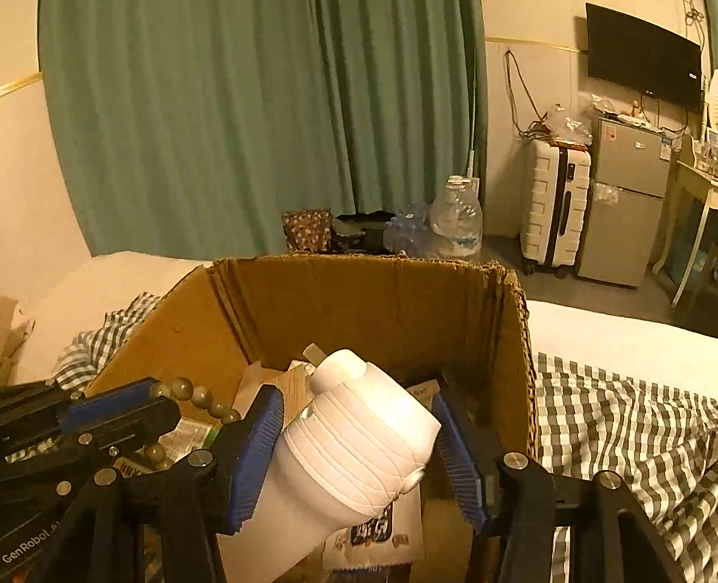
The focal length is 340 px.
Prompt: The spot at pixel (525, 499) or the spot at pixel (160, 205), which one's closer?
Response: The spot at pixel (525, 499).

Prompt: Which is further into the scene, the spot at pixel (402, 303) or the spot at pixel (163, 524)?
Response: The spot at pixel (402, 303).

Prompt: How far would I have to move to get from the spot at pixel (525, 499) to the spot at pixel (481, 342) in a straight line? Measure in centimeters.
Response: ~20.4 centimeters.

Prompt: Taking depth into account, what's the distance between the spot at pixel (163, 524) and the spot at pixel (344, 125)? Measure in centimeters.
Response: ~214.3 centimeters.

Prompt: distance from the spot at pixel (160, 205) to the spot at pixel (577, 60)? Measure in centimeters.
Response: ~198.4 centimeters.

Prompt: I need to know: is the spot at pixel (344, 125) over 400 centimeters from the camera?
Response: No.

